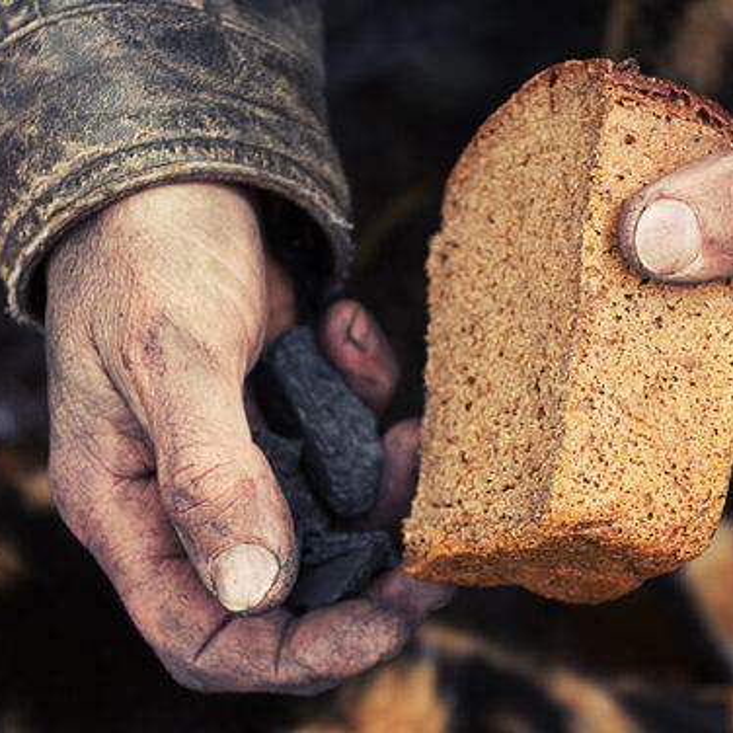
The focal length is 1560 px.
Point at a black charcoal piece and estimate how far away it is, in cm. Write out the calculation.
Position in the image: (322, 422)
Opposite edges: (279, 338), (367, 509)
Size in pixels = √((367 - 279)² + (509 - 338)²) = 192 px
Physical size ≈ 4.8 cm
Depth = focal length · physical size / size in pixels = 1560 · 4.8 / 192 = 39.0 cm
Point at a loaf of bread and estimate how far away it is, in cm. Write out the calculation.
Position in the image: (576, 351)
Opposite edges: (556, 597), (599, 59)
Size in pixels = √((599 - 556)² + (597 - 59)²) = 540 px
Physical size ≈ 12.3 cm
Depth = focal length · physical size / size in pixels = 1560 · 12.3 / 540 = 35.5 cm
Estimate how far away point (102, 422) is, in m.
0.368
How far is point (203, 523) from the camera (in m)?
0.333
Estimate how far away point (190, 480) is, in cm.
33.3
